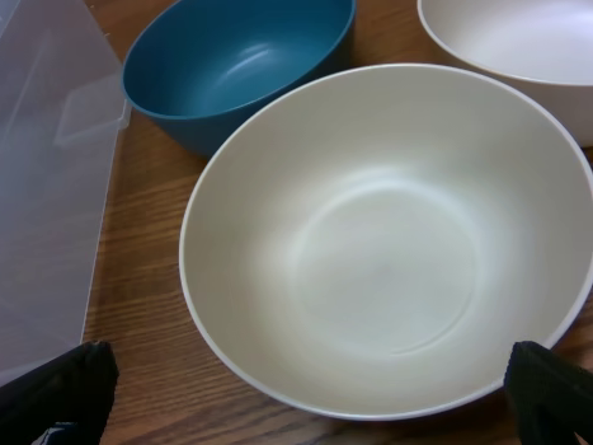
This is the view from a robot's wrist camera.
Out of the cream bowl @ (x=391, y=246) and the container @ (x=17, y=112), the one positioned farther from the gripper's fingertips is the container.
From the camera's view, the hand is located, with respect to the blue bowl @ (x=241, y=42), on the right.
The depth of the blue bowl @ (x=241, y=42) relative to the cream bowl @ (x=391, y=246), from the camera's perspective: farther.
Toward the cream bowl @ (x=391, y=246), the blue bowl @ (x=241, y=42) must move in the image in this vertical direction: down.
